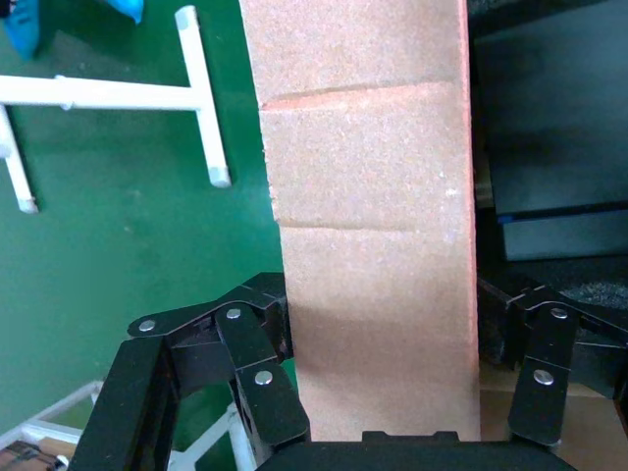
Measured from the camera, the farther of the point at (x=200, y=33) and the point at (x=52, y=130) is the point at (x=52, y=130).
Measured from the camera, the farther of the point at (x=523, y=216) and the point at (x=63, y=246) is the point at (x=63, y=246).
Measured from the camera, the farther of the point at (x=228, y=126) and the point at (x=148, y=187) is the point at (x=148, y=187).
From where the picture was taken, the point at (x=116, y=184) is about 1.65 m away.
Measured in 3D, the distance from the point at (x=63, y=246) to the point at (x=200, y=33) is 1.19 m.
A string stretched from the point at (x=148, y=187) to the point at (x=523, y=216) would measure 1.41 m.
